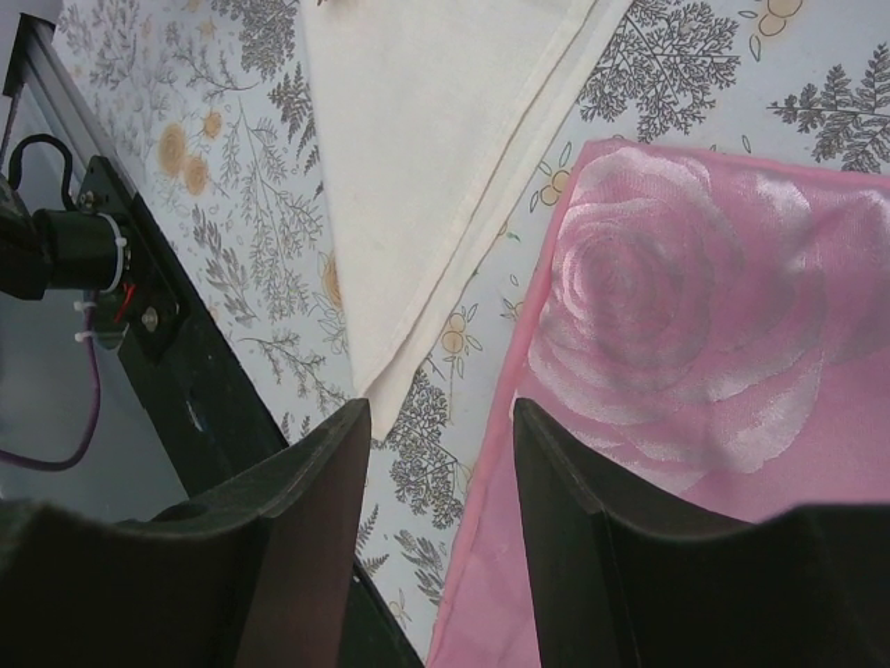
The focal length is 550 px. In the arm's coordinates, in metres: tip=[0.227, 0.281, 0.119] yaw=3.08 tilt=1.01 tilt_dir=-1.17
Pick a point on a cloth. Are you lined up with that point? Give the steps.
Cloth: pixel (702, 334)
Where the gripper would land if it went straight down: (572, 385)
Gap right in the picture ≈ 0.049 m
Gap up in the picture ≈ 0.021 m
Picture right, in the arm's axes = (cos(yaw), sin(yaw)) = (cos(3.08), sin(3.08)) = (-0.998, 0.062)
Picture up, in the arm's axes = (-sin(yaw), cos(yaw)) = (-0.062, -0.998)
Move = gap right · picture right + gap up · picture up = 0.049 · (-0.998, 0.062) + 0.021 · (-0.062, -0.998) = (-0.050, -0.018) m
New position = tip + move = (0.227, 0.281) + (-0.050, -0.018) = (0.177, 0.263) m
Distance to move = √((-0.050)² + (-0.018)²) = 0.053 m
Lined up (within 0.02 m)? 0.053 ≥ 0.02, so no
